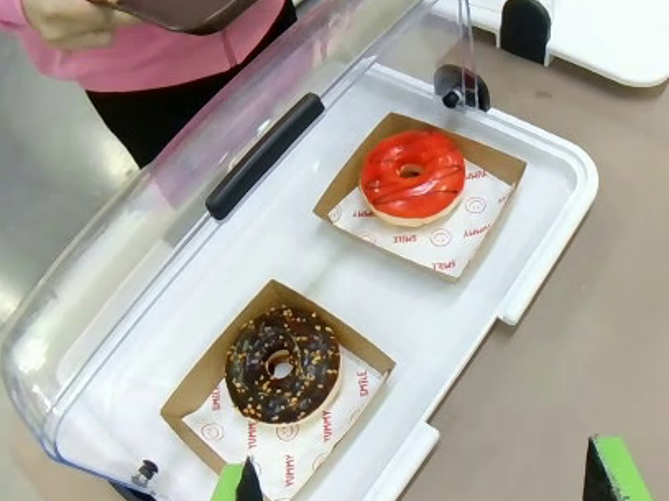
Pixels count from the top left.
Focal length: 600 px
At what distance from the camera does point (576, 158) appear? Give it in centimeters. -> 49.2cm
closer one? point (66, 353) / point (281, 426) -> point (66, 353)
From this vantage point, how far off is point (459, 135)? Give it in centimeters. -> 52.0cm
